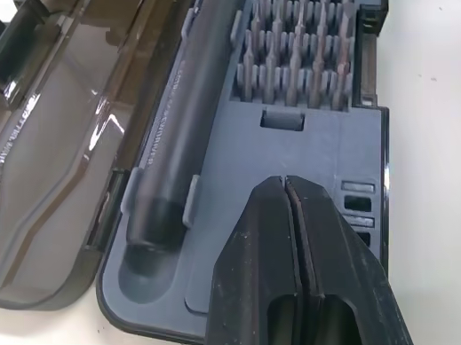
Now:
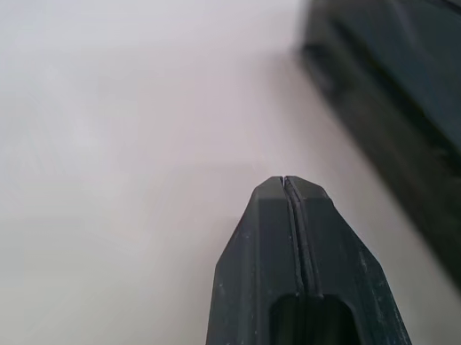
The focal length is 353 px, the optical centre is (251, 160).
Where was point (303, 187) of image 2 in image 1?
on the gripper
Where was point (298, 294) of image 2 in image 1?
on the gripper
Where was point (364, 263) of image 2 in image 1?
on the gripper
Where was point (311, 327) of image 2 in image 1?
on the gripper
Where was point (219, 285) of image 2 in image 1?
on the gripper
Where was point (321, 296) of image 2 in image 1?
on the gripper
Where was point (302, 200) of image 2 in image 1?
on the gripper
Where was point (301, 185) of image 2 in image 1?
on the gripper
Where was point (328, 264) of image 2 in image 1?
on the gripper
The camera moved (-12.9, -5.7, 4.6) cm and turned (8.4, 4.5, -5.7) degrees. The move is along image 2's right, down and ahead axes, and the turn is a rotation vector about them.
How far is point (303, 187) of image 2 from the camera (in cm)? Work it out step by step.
Same point in image 1: it moves with the camera, so can't triangulate
Estimated depth ~ 8.2 cm
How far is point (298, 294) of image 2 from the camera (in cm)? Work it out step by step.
Same point in image 1: it moves with the camera, so can't triangulate
Estimated depth ~ 5.6 cm
